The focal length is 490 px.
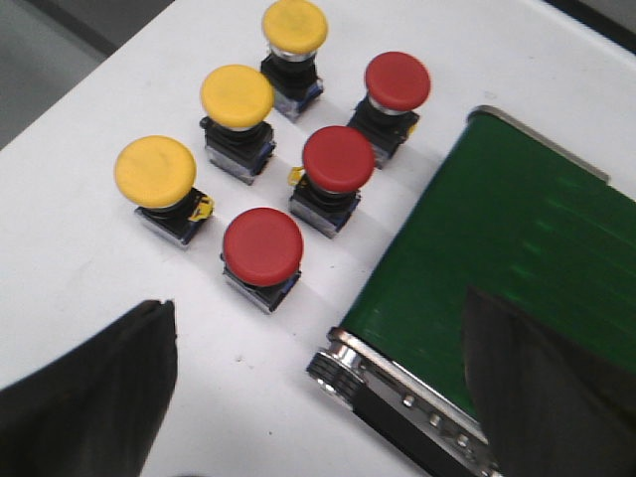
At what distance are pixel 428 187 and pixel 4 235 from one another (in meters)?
0.248

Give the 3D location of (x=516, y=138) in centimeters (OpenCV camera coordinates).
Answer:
(11.0, -4.3, 27.3)

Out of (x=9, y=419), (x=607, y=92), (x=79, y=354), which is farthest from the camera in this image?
(x=607, y=92)

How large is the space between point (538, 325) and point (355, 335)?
0.138 m

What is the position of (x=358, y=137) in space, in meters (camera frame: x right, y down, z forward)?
(0.021, -0.041, 0.255)

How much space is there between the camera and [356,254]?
31.0 centimetres

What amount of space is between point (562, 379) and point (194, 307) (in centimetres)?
23.9

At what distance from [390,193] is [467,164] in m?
0.073

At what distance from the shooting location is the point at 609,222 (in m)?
0.260

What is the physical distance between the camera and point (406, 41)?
0.379m

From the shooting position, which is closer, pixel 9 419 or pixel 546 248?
pixel 9 419

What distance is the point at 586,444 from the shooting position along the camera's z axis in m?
0.072

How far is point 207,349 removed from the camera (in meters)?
0.280

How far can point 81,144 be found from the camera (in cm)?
31.7

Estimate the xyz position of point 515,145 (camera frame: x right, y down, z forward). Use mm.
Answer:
(109, -39, 271)

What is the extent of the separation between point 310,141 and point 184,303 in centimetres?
12.3

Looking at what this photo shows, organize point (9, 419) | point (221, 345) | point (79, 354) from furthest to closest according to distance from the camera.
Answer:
point (221, 345), point (79, 354), point (9, 419)

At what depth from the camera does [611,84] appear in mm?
387

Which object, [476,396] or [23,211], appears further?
[23,211]

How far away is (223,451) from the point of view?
0.262 meters

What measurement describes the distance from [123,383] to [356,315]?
0.153m

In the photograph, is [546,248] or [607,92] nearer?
[546,248]

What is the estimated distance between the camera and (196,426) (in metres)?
0.265
